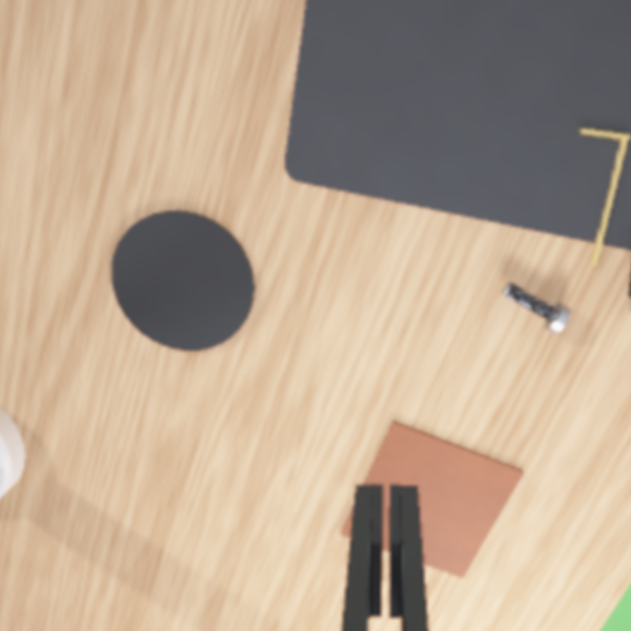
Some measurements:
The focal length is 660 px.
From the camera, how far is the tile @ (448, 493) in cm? 44.5
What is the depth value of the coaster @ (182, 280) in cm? 42.2
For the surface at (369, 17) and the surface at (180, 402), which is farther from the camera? surface at (180, 402)
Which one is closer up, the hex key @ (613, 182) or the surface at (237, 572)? hex key @ (613, 182)
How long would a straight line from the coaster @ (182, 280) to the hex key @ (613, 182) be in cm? 26.2
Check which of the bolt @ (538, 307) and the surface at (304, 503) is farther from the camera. surface at (304, 503)
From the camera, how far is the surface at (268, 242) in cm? 41.4
